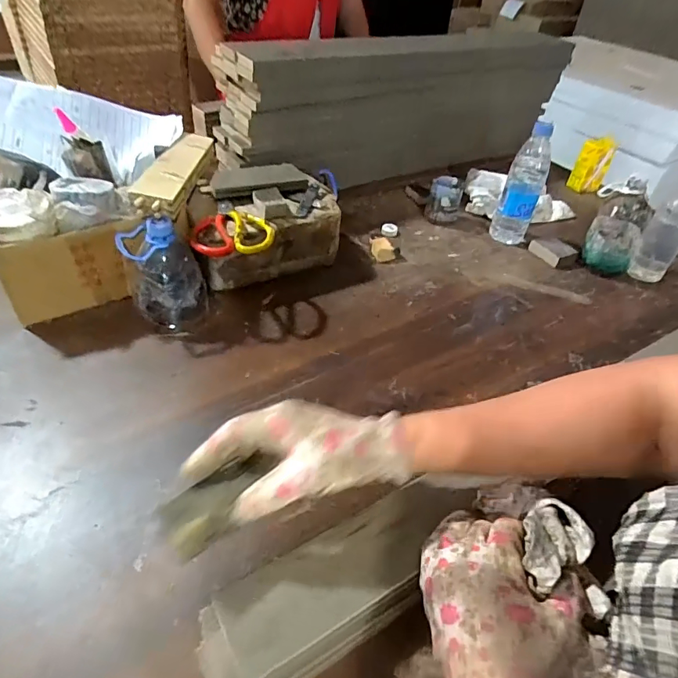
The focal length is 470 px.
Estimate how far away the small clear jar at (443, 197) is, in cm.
91.2
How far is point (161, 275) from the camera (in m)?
0.587
